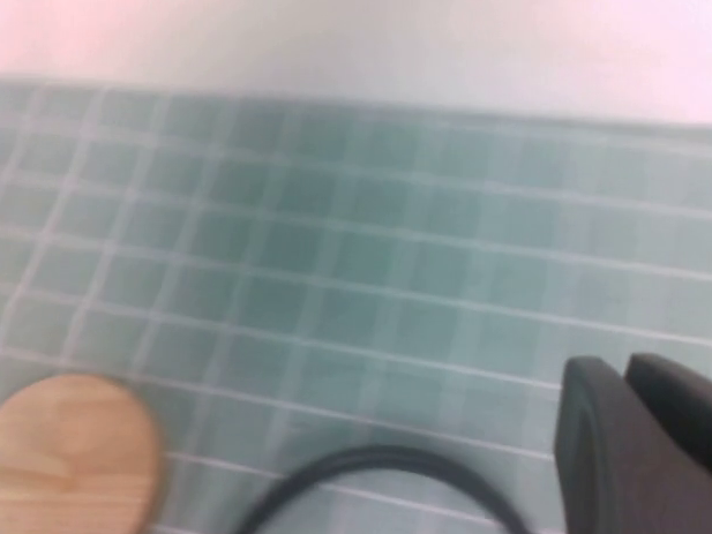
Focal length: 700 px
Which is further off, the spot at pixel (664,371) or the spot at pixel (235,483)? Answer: spot at pixel (235,483)
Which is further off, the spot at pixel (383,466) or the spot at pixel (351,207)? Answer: spot at pixel (351,207)
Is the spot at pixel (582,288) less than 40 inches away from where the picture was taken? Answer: yes
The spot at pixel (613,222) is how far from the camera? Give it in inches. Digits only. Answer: 17.3
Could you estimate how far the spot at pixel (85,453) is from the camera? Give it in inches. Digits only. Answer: 16.0
